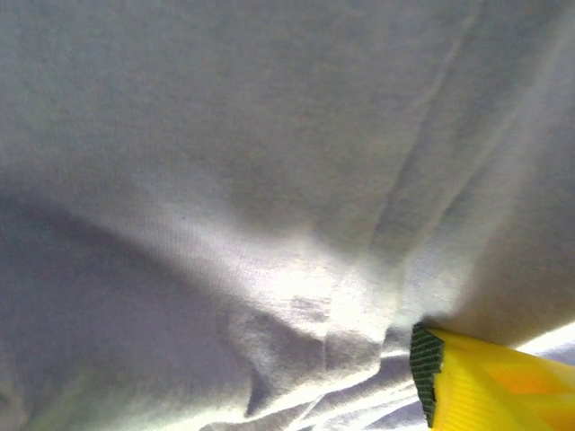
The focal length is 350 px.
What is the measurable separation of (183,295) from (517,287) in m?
0.080

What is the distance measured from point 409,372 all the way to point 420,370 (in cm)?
2.3

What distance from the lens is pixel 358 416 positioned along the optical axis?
130 millimetres

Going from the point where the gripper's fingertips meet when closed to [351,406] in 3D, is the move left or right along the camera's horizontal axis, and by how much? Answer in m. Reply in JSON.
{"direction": "right", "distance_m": 0.021}

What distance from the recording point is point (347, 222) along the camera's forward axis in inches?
2.81

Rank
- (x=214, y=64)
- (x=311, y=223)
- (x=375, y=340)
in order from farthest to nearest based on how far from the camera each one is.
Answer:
(x=375, y=340) → (x=311, y=223) → (x=214, y=64)

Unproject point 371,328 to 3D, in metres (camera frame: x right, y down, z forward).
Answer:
(0.023, 0.031, 0.096)

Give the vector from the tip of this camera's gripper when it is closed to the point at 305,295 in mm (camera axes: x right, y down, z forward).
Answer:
(3, -15, -8)

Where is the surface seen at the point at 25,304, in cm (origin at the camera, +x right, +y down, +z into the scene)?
(-4.7, 1.6, 6.3)

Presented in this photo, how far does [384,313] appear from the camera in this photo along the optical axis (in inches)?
3.65

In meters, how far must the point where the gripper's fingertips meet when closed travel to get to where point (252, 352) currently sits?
0.011

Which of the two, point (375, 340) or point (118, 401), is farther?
point (375, 340)

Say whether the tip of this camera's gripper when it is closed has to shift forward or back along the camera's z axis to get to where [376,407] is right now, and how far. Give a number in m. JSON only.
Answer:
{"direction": "forward", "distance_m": 0.033}

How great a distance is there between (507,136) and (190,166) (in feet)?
0.180

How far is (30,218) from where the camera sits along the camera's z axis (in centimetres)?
6.1

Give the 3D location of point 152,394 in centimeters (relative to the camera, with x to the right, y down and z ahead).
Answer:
(-3.0, 3.9, 7.7)

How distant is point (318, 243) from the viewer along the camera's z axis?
0.075m

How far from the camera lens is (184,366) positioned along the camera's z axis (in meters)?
0.083

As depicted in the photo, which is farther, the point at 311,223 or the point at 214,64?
the point at 311,223

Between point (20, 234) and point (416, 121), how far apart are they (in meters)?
0.070

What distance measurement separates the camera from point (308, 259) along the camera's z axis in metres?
0.078

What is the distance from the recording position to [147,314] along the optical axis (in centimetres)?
7.8

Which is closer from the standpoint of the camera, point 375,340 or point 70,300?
point 70,300

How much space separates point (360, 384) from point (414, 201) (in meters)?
0.077

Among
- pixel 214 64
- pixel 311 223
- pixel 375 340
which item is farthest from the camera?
pixel 375 340

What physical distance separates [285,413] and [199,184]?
94mm

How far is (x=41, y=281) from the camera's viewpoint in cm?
6.4
